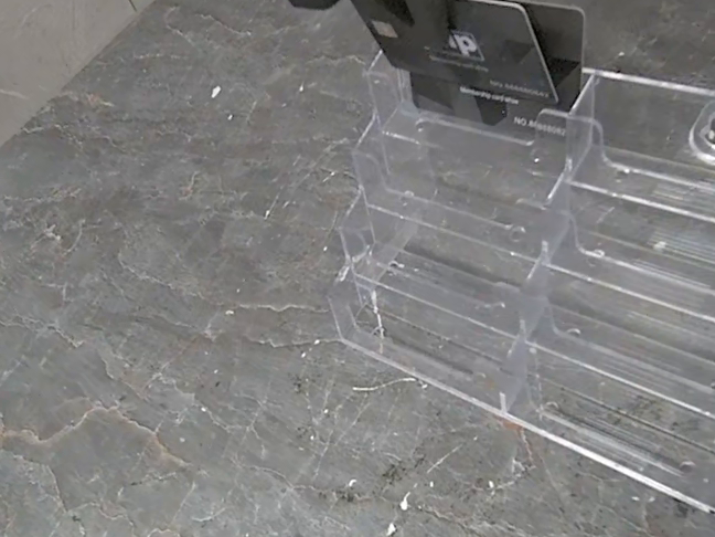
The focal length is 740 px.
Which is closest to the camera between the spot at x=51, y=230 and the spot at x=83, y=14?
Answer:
spot at x=51, y=230
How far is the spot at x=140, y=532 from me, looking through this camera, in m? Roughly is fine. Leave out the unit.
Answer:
0.36
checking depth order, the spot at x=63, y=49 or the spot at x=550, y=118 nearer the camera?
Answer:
spot at x=550, y=118
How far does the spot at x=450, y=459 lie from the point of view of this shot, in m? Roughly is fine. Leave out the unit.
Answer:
0.33
